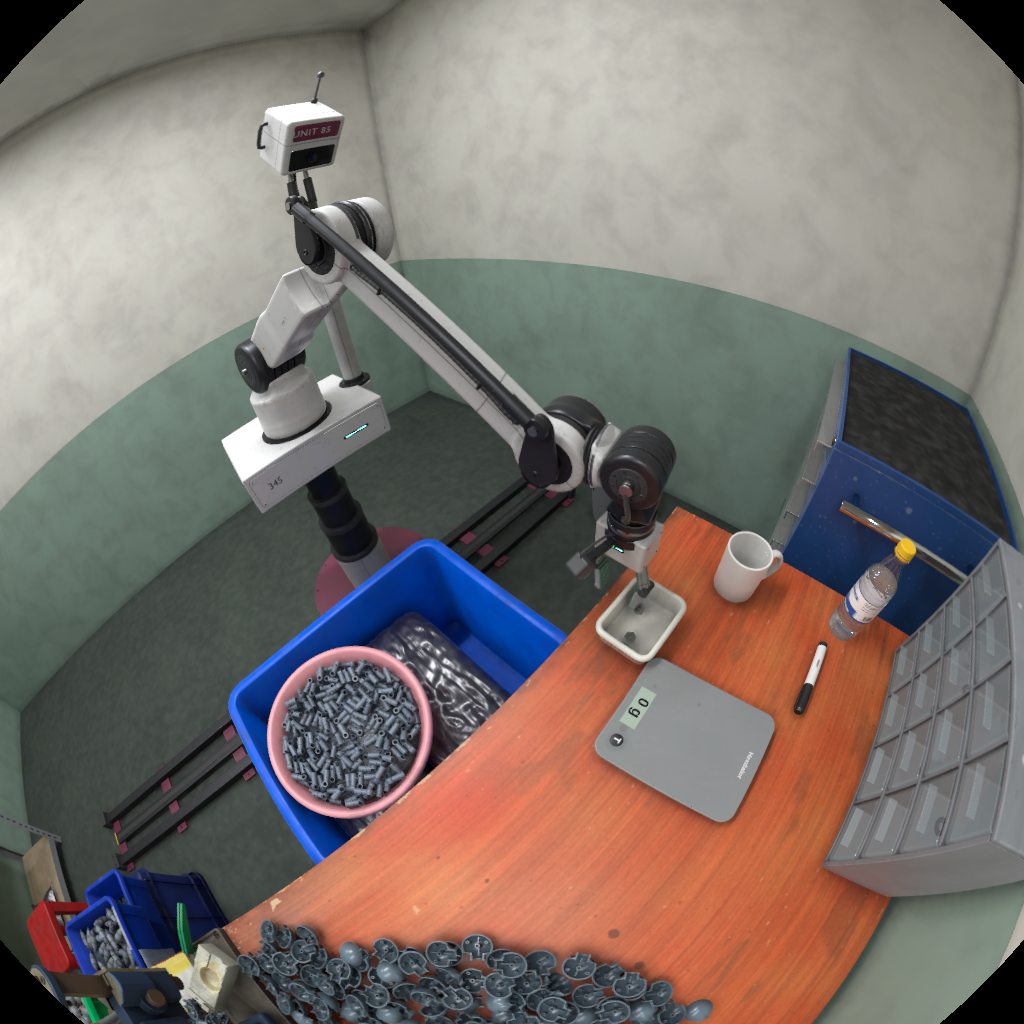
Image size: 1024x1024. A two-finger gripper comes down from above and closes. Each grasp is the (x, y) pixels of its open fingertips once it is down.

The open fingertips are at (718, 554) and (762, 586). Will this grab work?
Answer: Yes

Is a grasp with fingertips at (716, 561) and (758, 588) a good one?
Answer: Yes

